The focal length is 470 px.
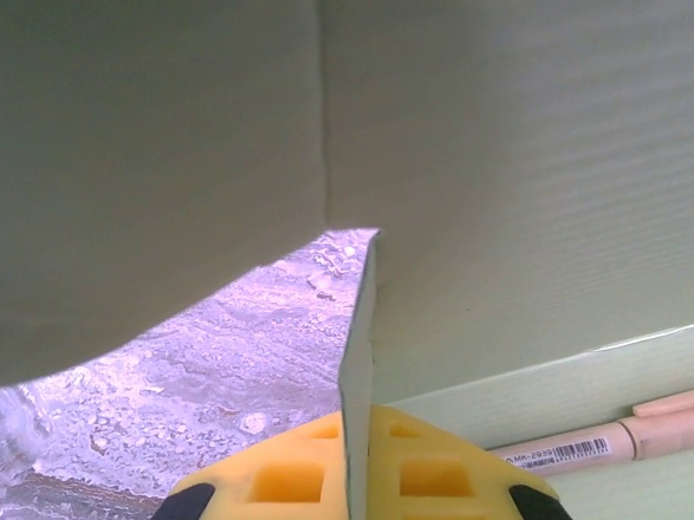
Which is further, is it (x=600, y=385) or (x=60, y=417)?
(x=60, y=417)

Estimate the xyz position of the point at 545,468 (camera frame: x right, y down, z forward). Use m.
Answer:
(0.063, 0.066, 0.144)

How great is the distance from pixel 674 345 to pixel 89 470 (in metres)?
0.21

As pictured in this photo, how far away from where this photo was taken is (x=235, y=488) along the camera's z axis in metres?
0.06

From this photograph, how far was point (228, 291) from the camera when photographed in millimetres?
262

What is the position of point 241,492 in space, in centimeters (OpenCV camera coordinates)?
(-1.4, 3.1, 6.2)

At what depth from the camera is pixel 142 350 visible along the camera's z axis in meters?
0.23

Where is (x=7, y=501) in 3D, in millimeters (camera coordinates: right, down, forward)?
(-123, 88, 168)

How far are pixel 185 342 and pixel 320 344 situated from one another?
0.07 metres

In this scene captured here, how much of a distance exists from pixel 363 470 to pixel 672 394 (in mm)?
141

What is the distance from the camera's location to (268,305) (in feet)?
0.81

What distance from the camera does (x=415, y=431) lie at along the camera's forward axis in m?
0.08

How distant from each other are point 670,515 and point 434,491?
0.11 m

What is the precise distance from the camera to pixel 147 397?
0.20 m

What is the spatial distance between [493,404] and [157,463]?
0.410 ft

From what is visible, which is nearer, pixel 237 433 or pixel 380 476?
pixel 380 476

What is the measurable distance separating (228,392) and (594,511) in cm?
14.2

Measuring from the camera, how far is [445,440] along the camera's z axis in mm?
75

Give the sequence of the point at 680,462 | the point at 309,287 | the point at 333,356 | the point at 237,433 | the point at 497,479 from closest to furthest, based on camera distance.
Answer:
the point at 497,479, the point at 680,462, the point at 237,433, the point at 333,356, the point at 309,287

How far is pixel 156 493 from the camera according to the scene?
0.537 feet

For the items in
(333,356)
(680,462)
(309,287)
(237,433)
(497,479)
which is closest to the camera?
(497,479)

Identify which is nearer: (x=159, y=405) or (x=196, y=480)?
(x=196, y=480)

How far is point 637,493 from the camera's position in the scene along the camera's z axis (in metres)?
0.14
